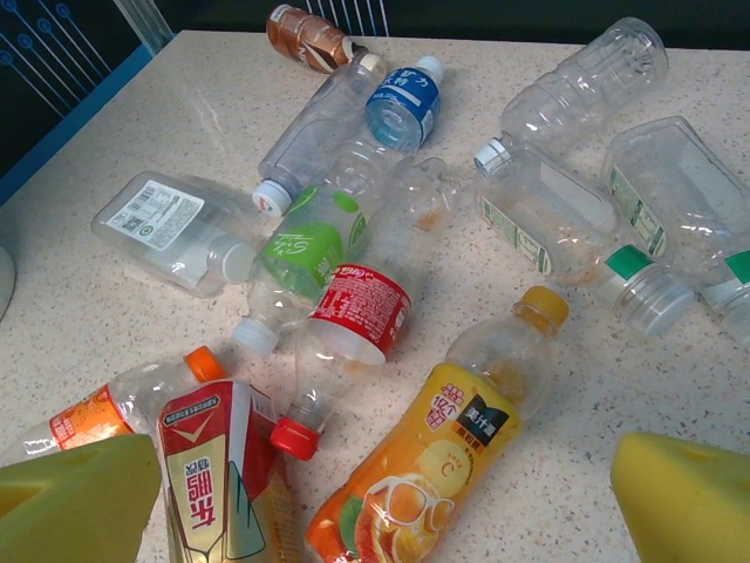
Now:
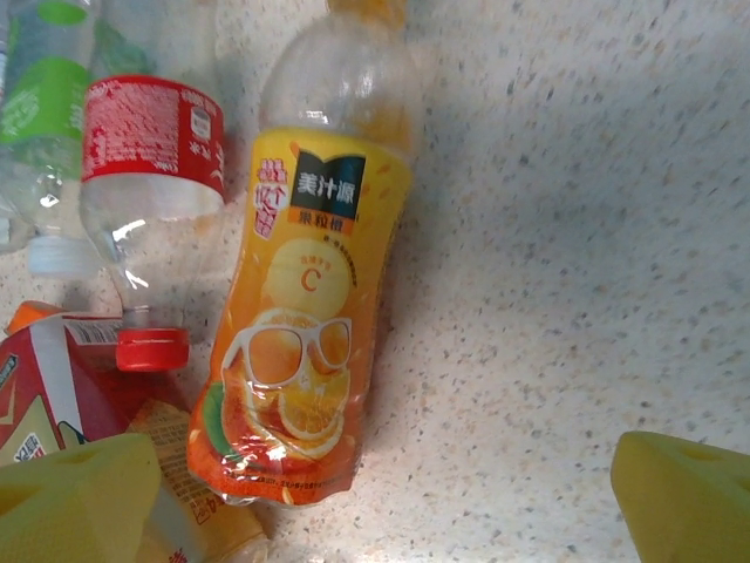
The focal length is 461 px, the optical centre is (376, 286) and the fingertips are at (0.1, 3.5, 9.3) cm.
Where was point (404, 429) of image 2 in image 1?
out of view
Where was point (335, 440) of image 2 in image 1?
out of view
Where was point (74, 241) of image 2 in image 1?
[269, 331]
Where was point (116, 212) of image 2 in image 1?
[322, 344]
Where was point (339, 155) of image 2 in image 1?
[496, 408]
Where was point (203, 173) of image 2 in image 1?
[387, 347]
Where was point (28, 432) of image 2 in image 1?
[204, 454]
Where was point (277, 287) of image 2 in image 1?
[426, 463]
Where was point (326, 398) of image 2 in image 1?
[420, 546]
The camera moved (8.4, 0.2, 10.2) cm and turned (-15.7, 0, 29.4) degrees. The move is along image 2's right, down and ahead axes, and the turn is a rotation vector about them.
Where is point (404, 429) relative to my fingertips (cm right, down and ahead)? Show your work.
Same point in image 1: out of view, so can't triangulate
Depth by eye ≈ 19.0 cm
Right of the camera = (x - centre x) × depth / focal length = (404 - 376) × 19.0 / 461 = 1.2 cm
Down from the camera = (y - centre y) × depth / focal length = (429 - 286) × 19.0 / 461 = 5.9 cm
Offset = (right, down, depth) - fingertips = (1.2, 5.9, 19.0) - (0.1, 3.5, 9.3) = (1.1, 2.4, 9.7) cm
Would the fingertips close on that exact spot? no
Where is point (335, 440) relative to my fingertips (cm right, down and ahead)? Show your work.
Same point in image 1: out of view, so can't triangulate
Depth by eye ≈ 15.5 cm
Right of the camera = (x - centre x) × depth / focal length = (335 - 376) × 15.5 / 461 = -1.4 cm
Down from the camera = (y - centre y) × depth / focal length = (440 - 286) × 15.5 / 461 = 5.2 cm
Offset = (right, down, depth) - fingertips = (-1.4, 5.2, 15.5) - (0.1, 3.5, 9.3) = (-1.5, 1.7, 6.2) cm
Would the fingertips close on that exact spot? no
